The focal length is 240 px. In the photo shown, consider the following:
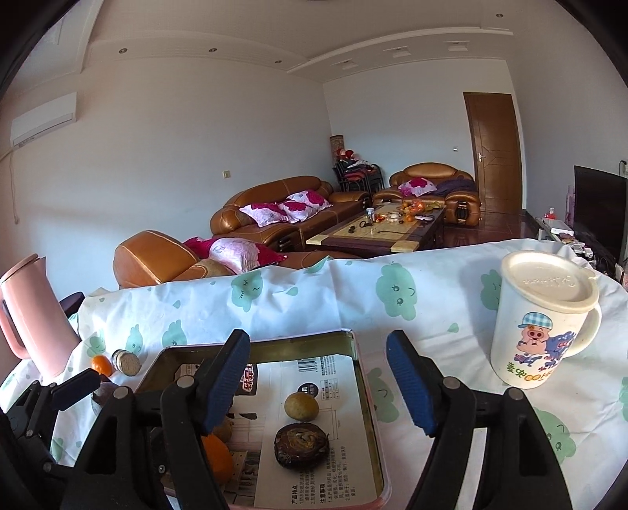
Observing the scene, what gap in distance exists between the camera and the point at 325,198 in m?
3.416

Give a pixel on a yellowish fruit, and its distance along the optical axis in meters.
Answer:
(300, 407), 0.162 meters

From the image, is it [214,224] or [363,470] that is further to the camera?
[214,224]

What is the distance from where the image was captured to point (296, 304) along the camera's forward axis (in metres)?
0.260

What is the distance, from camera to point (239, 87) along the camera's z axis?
96.72 inches

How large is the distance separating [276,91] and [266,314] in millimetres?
3982

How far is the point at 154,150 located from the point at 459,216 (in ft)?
11.947

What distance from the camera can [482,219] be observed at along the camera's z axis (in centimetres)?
297.0

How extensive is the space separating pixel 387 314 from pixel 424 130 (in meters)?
4.257

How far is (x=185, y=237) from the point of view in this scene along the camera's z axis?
2.306 m

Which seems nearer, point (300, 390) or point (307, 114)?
point (300, 390)

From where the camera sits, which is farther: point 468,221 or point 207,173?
point 468,221

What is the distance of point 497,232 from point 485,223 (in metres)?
0.421

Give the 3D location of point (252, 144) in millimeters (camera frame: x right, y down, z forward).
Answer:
(-869, -1684, 2835)

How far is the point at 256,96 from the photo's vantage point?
107.25 inches

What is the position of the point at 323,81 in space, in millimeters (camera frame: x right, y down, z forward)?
(127, -3704, 3648)

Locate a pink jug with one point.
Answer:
(31,314)

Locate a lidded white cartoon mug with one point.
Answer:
[542,322]

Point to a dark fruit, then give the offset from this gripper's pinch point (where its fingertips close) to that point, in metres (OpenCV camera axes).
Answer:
(301,446), offset (-0.011, 0.079, -0.002)

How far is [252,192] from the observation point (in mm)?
2727

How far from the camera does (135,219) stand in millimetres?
1813
